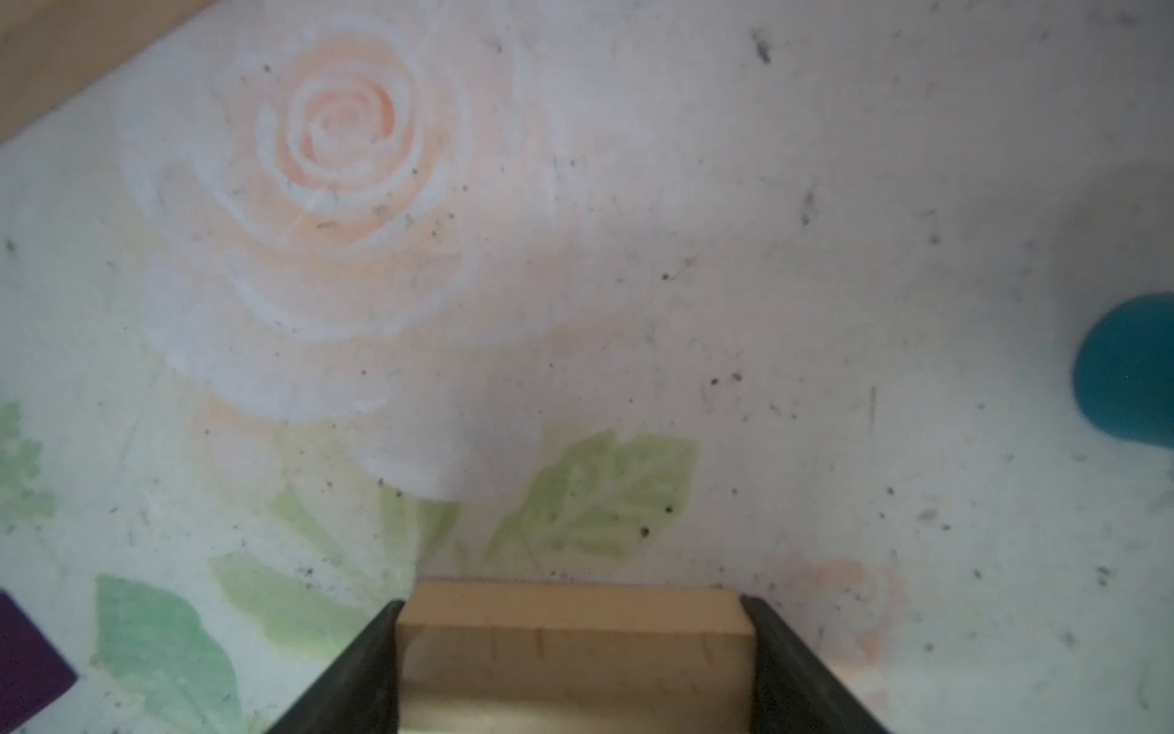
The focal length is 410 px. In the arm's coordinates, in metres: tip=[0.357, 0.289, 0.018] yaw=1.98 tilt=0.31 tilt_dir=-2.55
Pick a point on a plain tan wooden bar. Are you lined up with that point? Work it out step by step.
Plain tan wooden bar: at (571, 641)
Going straight down, the gripper lands at: (570, 625)
Error right in the image ≈ 0.001 m
Error up in the image ≈ 0.005 m, after correcting for the viewing angle (in raw pixels, the point is below the landing spot)
Image right, in the arm's axes = (cos(yaw), sin(yaw)) = (cos(1.98), sin(1.98)) = (-0.398, 0.917)
Image up, in the arm's axes = (-sin(yaw), cos(yaw)) = (-0.917, -0.398)
Move = error right × image right + error up × image up = 0.001 × (-0.398, 0.917) + 0.005 × (-0.917, -0.398) = (-0.005, -0.001) m
New position = tip + move = (0.357, 0.289) + (-0.005, -0.001) = (0.352, 0.288) m
Length of the move = √((-0.005)² + (-0.001)²) = 0.005 m
Lined up (within 0.02 m)? 0.005 < 0.02, so yes
